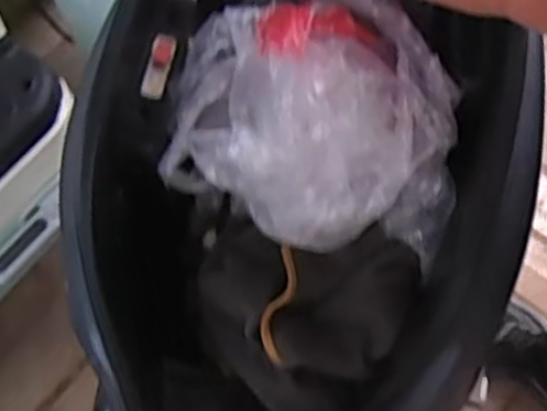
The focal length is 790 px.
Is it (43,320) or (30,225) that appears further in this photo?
(43,320)

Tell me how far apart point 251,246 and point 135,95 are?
0.415ft

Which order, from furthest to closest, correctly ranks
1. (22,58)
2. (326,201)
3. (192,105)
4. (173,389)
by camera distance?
(22,58)
(173,389)
(192,105)
(326,201)

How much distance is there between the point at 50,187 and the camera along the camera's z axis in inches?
35.94

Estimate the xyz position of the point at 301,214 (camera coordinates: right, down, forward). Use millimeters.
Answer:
(16, 5, 453)

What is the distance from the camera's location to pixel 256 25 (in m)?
0.472

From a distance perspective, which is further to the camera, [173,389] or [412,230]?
[173,389]

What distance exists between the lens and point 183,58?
49.3cm

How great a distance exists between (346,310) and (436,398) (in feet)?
0.276

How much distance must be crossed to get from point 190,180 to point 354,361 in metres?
0.162

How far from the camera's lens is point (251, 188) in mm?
465

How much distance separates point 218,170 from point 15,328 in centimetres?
72.0

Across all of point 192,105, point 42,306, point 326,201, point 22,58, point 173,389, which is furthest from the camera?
point 42,306

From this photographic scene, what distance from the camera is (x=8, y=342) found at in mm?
1089

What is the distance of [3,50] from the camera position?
2.930 feet

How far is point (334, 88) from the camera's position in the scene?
454 millimetres

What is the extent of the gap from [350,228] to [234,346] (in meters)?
0.138

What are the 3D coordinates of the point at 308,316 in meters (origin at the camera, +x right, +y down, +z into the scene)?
(0.023, 0.073, 0.523)

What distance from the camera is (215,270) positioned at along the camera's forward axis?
54.9 cm

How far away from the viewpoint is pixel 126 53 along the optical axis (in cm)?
49.4

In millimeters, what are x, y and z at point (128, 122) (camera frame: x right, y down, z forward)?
(-90, -51, 497)

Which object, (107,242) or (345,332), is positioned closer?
(345,332)

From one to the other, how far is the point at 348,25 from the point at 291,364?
8.54 inches
